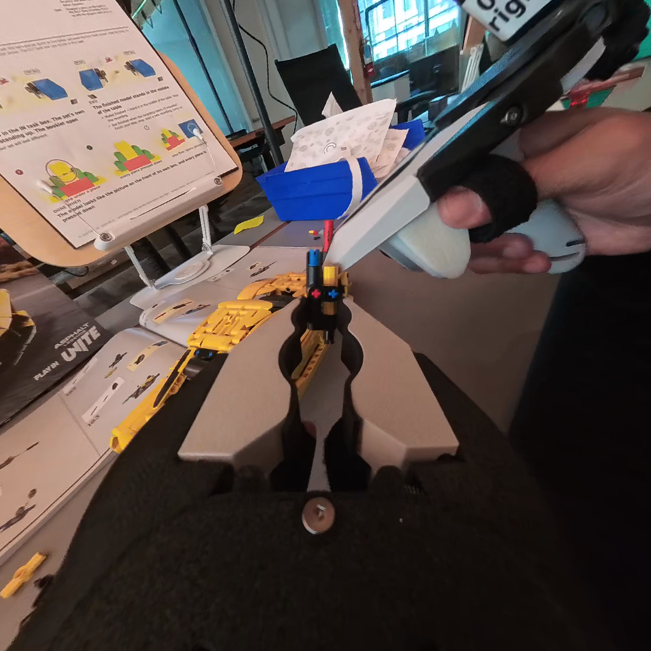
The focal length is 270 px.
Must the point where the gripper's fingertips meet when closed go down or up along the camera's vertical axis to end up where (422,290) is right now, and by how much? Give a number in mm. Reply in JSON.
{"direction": "up", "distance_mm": 24}

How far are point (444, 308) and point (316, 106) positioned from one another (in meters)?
1.38

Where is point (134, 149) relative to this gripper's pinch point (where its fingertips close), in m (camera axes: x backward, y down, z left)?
(-0.252, -0.246, 0.283)

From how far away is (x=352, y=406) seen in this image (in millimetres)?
75

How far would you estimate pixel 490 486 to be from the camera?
5.8 centimetres

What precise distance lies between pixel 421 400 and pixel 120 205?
19.06 inches

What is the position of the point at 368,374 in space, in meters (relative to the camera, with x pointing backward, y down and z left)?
(-0.086, 0.015, -0.013)

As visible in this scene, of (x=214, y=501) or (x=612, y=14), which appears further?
(x=612, y=14)

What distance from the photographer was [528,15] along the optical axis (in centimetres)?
13.0

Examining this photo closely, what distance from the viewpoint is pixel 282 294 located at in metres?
0.32

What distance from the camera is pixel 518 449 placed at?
150 millimetres

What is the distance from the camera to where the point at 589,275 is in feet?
0.72

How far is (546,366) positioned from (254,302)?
0.23 m

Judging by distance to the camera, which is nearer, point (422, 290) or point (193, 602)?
point (193, 602)

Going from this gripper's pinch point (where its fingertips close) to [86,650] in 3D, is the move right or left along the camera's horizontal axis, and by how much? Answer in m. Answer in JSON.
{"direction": "left", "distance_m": 0.032}

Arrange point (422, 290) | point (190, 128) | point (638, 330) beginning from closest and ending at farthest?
point (638, 330) < point (422, 290) < point (190, 128)

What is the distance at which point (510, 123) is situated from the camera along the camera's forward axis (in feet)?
0.34

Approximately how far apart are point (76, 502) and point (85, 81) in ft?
1.72

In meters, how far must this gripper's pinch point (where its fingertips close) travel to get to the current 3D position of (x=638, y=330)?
0.20

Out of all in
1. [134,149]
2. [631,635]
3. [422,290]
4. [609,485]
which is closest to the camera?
[631,635]

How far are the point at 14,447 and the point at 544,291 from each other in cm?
56.9

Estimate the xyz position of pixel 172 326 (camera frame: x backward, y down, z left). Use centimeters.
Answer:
(-36.2, 0.1, 20.3)

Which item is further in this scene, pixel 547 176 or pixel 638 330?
pixel 638 330

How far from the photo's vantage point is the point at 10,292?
1.125ft

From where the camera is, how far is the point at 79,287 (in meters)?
3.16

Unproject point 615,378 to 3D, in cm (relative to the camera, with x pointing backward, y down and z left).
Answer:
(-15.7, 3.1, -16.7)

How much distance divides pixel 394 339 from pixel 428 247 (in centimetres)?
5.9
